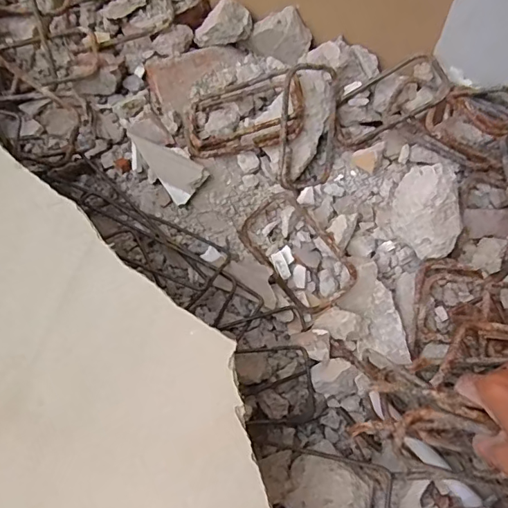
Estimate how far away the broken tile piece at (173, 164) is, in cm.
61.6
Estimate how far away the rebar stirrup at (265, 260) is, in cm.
58.4
